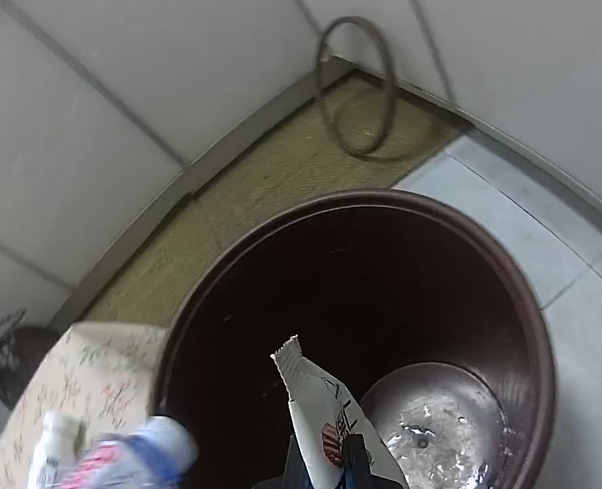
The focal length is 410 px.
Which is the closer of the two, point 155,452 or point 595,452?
point 155,452

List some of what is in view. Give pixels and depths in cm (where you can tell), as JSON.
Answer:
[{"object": "white snack wrapper", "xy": [324, 414]}, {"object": "bottle", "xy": [106, 473], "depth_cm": 14.1}, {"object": "open bin", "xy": [358, 289], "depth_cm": 34.8}]

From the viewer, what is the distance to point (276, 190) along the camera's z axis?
79.8cm

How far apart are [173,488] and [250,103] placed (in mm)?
813

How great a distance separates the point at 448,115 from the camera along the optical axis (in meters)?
0.694

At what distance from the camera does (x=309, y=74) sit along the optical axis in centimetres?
86.0

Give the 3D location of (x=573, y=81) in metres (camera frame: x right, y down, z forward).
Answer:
(0.246, -0.174, 0.303)

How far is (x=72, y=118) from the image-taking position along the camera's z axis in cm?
68.3

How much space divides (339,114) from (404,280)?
0.609 metres

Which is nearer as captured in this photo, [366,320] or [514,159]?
[366,320]

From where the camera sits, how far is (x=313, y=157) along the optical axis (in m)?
0.800

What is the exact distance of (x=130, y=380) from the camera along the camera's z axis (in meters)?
0.352

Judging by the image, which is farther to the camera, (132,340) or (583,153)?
(132,340)

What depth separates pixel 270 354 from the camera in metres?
0.349

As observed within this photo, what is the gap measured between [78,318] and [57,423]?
27.61 inches

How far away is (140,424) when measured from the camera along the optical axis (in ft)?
0.979

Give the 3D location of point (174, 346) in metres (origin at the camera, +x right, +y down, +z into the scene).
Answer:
(-0.094, 0.072, 0.284)

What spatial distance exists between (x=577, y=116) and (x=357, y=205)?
0.270 m
